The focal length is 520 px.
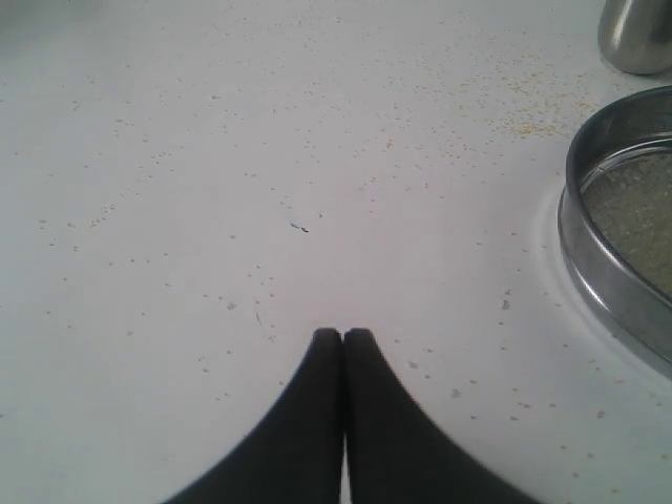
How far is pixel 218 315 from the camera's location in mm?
285

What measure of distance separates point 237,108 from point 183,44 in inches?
5.46

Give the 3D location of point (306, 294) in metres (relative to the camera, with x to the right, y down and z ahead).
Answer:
(-0.016, 0.037, 0.291)

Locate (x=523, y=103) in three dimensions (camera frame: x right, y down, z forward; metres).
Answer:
(0.147, -0.098, 0.406)

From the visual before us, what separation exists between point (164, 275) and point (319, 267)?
0.092m

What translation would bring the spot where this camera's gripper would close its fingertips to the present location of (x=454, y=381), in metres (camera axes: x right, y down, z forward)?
(0.056, 0.042, 0.130)

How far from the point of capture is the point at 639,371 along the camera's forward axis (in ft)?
0.811

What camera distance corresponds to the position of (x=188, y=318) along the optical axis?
0.935 ft

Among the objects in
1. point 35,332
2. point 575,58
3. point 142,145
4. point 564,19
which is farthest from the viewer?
point 564,19

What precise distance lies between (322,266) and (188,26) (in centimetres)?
36.3

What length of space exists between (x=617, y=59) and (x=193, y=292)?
14.74 inches

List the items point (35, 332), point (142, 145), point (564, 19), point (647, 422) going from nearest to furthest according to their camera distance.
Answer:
point (647, 422) < point (35, 332) < point (142, 145) < point (564, 19)

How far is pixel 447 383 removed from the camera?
9.81 inches

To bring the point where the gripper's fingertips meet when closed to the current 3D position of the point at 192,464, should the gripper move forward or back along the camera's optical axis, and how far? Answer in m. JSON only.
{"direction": "forward", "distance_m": 0.112}

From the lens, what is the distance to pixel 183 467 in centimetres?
23.0

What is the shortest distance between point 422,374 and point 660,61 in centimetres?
32.4

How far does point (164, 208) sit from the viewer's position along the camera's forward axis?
1.147 feet

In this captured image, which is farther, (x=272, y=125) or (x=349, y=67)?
(x=349, y=67)

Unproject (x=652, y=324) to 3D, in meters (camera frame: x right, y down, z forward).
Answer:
(0.138, 0.042, 0.227)

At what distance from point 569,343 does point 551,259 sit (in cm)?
5.5

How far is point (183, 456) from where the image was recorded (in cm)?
23.4

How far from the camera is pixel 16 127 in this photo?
434 millimetres

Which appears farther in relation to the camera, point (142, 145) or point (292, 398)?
point (142, 145)

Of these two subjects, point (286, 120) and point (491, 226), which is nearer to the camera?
point (491, 226)

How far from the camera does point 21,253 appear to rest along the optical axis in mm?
328

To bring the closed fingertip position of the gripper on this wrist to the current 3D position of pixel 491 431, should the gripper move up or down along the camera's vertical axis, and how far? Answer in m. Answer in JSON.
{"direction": "down", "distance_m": 0.058}

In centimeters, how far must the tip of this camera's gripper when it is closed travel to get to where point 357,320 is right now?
15.8
